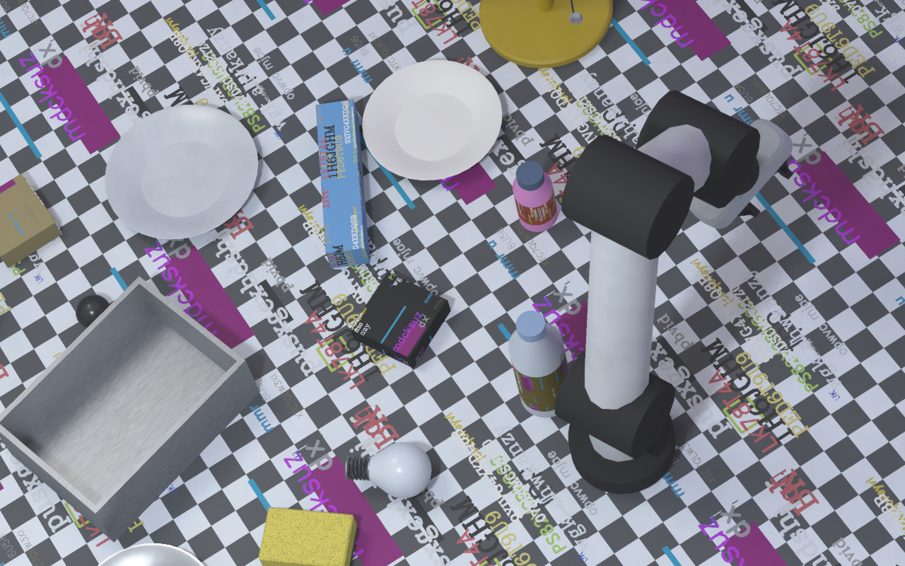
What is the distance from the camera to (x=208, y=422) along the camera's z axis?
275.3 cm

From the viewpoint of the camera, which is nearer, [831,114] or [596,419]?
[596,419]

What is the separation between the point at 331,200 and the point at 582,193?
58.2 cm

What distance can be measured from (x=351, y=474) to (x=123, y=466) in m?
0.262

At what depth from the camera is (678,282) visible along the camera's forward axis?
9.186 ft

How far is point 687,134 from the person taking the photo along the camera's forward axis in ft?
8.017

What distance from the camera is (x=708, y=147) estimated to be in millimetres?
2450

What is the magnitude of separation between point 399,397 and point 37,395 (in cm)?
39.1

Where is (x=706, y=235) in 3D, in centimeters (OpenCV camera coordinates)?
(28.0, -5.2, 282.3)

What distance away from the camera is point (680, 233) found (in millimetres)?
2828

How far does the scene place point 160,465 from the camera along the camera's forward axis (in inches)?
107.20

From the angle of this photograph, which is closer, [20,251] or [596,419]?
[596,419]

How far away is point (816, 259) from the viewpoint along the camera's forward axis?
279.1 centimetres

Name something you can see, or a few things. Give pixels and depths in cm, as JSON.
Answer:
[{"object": "box", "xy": [342, 184], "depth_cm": 287.4}]

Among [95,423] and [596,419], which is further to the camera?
[95,423]

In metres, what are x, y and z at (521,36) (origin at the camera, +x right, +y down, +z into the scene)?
(0.080, -0.285, 2.963)

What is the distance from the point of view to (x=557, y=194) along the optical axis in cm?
287.3

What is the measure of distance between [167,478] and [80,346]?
0.174 metres
